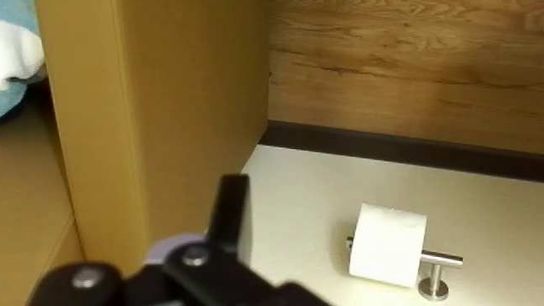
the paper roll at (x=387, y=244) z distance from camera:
0.94 meters
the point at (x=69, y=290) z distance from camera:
0.11 meters
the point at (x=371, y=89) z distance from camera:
1.38 meters
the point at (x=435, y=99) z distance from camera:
1.35 meters
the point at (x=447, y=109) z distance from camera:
1.35 meters
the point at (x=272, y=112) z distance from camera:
1.47 meters
